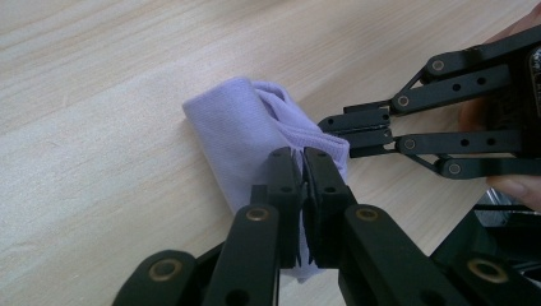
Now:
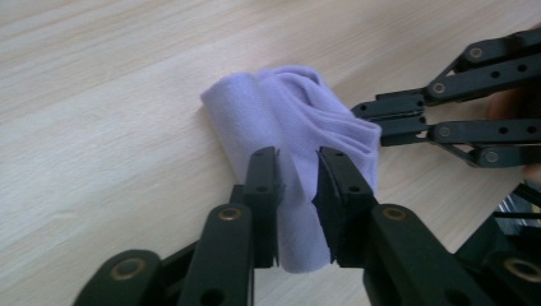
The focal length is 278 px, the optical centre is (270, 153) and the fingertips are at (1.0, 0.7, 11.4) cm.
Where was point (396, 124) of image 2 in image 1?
[363, 137]
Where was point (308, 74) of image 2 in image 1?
[273, 90]
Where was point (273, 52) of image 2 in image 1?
[238, 67]
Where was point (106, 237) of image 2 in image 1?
[69, 267]
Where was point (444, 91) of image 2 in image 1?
[408, 104]
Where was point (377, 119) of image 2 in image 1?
[346, 131]
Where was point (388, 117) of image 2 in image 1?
[356, 130]
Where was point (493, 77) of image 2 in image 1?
[454, 89]
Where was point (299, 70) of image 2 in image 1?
[264, 86]
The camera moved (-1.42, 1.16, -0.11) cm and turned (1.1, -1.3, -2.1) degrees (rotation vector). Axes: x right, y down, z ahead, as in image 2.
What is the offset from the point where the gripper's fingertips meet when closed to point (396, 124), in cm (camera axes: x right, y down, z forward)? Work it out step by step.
In image 1: (363, 137)
Lens distortion: small
With the camera's turn undone = (363, 137) rotated by (-1.1, 1.3, 2.1) degrees = (370, 146)
Parallax in x = 370 − 396 = -26 px
Pixels from centre = 370 − 270 = 100 px
Depth = (focal length × move right − pixels from centre × move ahead) / parallax = (278 × (-1.42) − 100 × (-0.11)) / (-26) = (-394.76 − (-11)) / (-26) = -383.76 / (-26) = 14.8 cm
Right of the camera = (x − centre x) × depth / focal length = (396 − 270) × 14.8 / 278 = 6.7 cm
Down from the camera = (y − centre y) × depth / focal length = (124 − 153) × 14.8 / 278 = -1.5 cm
From the fingertips = (right, down, depth) − fingertips = (6.7, -1.5, 14.8) − (1.0, 0.7, 11.4) = (5.7, -2.2, 3.4) cm
Would closing now pinch that exact spot? no
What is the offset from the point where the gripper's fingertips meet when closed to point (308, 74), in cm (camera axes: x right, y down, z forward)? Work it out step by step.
In image 1: (273, 90)
Lens distortion: small
With the camera's turn undone = (273, 90) rotated by (-1.1, 1.3, 2.1) degrees = (281, 96)
Parallax in x = 281 − 308 = -27 px
Pixels from centre = 281 − 270 = 11 px
Depth = (focal length × move right − pixels from centre × move ahead) / parallax = (278 × (-1.42) − 11 × (-0.11)) / (-27) = (-394.76 − (-1.21)) / (-27) = -393.55 / (-27) = 14.6 cm
Right of the camera = (x − centre x) × depth / focal length = (308 − 270) × 14.6 / 278 = 2.0 cm
Down from the camera = (y − centre y) × depth / focal length = (74 − 153) × 14.6 / 278 = -4.1 cm
From the fingertips = (right, down, depth) − fingertips = (2.0, -4.1, 14.6) − (1.0, 0.7, 11.4) = (1.0, -4.8, 3.2) cm
Would closing now pinch that exact spot? no
